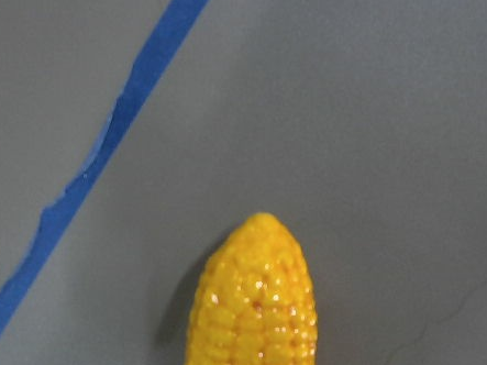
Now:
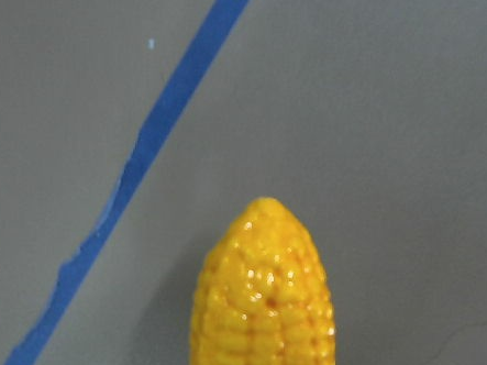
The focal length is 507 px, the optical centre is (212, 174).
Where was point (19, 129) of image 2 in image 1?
[0, 57]
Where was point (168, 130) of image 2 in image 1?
[166, 62]
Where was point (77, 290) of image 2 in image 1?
[61, 237]
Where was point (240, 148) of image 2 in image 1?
[243, 84]
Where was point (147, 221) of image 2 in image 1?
[140, 162]
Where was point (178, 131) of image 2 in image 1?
[176, 63]
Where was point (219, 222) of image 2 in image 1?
[218, 165]
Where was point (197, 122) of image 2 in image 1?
[197, 54]
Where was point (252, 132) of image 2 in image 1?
[257, 66]
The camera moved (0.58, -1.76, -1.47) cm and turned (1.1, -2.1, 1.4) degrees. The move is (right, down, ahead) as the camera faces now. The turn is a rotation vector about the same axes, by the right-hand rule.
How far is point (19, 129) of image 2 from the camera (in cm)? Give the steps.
Same point in image 1: (0, 57)
Lens distortion: small
Without the rotation = (0, 57) rotated by (-1.1, 2.1, -1.4) degrees = (20, 74)
Shift in y = 74 - 129 = -55 px
Pixels from centre = 74 - 174 = -100 px
Depth = (focal length * move down - pixels from centre * move ahead) / shift = (507 * (-1.76) - (-100) * (-1.47)) / (-55) = (-892.32 - 147) / (-55) = -1039.32 / (-55) = 18.9 cm
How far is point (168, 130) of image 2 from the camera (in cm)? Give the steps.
Same point in image 1: (166, 62)
Lens distortion: small
Without the rotation = (166, 62) rotated by (-1.1, 2.1, -1.4) degrees = (182, 73)
Shift in y = 73 - 130 = -57 px
Pixels from centre = 73 - 174 = -101 px
Depth = (focal length * move down - pixels from centre * move ahead) / shift = (507 * (-1.76) - (-101) * (-1.47)) / (-57) = (-892.32 - 148.47) / (-57) = -1040.79 / (-57) = 18.3 cm
